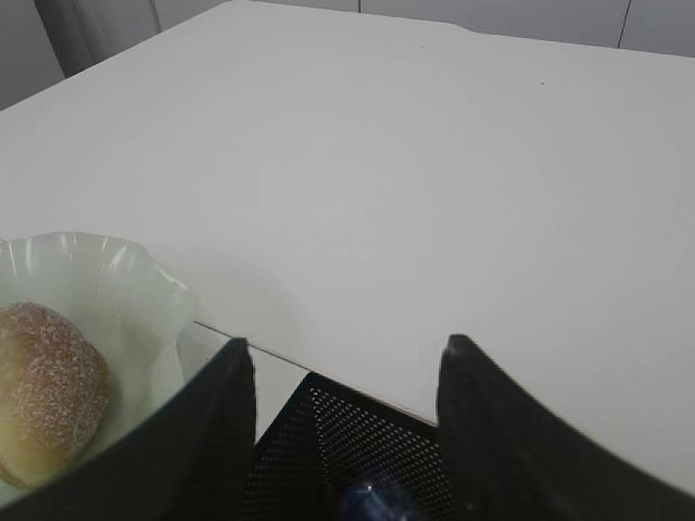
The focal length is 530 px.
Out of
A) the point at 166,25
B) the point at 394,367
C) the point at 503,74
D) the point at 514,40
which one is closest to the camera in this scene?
the point at 394,367

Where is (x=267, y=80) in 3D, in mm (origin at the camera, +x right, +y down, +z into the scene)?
(-102, -197, 665)

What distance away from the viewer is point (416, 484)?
0.192 m

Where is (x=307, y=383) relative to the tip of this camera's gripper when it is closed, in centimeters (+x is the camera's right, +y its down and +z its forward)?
(-1.4, 2.6, 6.9)

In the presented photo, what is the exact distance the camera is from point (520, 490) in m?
0.072

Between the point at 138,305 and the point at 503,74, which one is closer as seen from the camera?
the point at 138,305

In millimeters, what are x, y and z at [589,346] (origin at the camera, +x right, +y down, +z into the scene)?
(145, 65, 325)

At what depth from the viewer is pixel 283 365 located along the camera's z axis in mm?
327

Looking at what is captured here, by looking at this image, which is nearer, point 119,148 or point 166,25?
point 119,148

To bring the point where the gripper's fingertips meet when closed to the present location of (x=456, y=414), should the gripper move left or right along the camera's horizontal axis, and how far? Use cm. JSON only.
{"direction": "right", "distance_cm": 2.2}

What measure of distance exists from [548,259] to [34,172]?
18.97 inches

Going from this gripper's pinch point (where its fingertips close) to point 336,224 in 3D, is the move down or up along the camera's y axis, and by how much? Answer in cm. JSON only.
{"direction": "up", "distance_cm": 3.8}

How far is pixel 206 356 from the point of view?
33.8cm

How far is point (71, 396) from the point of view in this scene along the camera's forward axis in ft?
0.853

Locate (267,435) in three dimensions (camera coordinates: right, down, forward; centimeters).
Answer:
(-2.7, 6.4, 17.5)

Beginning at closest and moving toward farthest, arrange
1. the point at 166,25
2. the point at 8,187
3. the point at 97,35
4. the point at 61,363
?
the point at 61,363
the point at 8,187
the point at 166,25
the point at 97,35

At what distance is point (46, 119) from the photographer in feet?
2.036

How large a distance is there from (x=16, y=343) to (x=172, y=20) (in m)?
0.989

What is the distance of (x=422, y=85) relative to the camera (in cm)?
62.7

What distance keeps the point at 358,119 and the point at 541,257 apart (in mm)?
264

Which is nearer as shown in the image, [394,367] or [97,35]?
[394,367]

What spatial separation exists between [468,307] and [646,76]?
420mm

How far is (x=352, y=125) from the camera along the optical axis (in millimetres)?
563

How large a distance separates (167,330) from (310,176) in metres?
0.226

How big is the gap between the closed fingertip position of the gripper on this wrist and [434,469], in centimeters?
8.4

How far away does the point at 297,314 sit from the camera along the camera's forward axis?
14.15 inches

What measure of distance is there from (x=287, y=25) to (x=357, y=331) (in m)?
0.625
